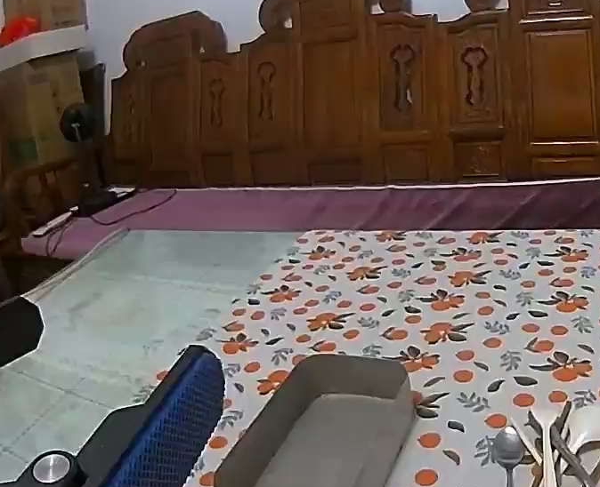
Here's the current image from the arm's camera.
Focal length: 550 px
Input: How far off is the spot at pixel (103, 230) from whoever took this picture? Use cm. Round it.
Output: 173 cm.
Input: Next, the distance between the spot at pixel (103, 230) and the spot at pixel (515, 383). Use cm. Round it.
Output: 149 cm.
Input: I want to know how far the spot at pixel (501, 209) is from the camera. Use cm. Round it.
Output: 125 cm.
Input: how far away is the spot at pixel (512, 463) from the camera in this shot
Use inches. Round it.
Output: 17 in.
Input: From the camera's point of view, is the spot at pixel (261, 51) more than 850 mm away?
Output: Yes.
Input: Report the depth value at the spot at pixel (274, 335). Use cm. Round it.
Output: 74 cm.
